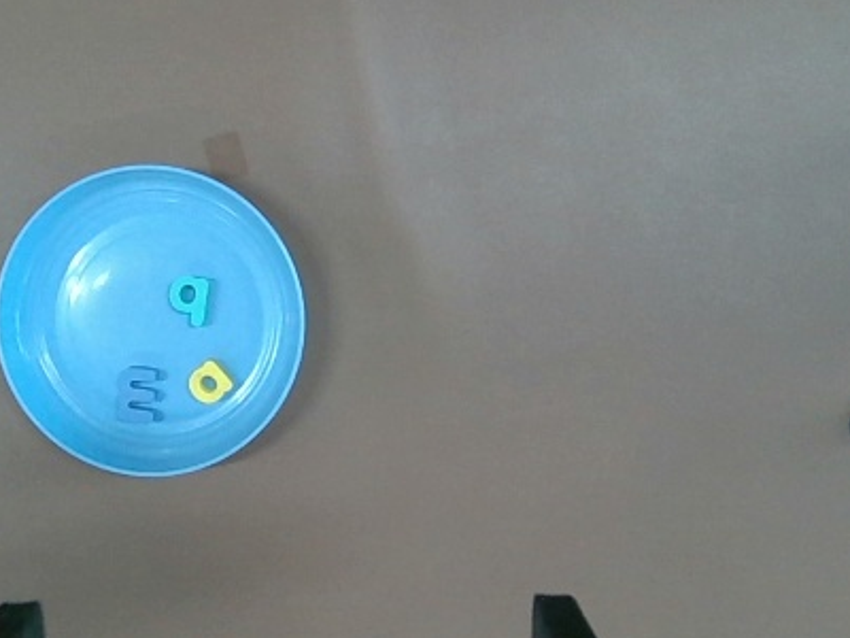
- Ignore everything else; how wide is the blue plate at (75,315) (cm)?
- 19.8 cm
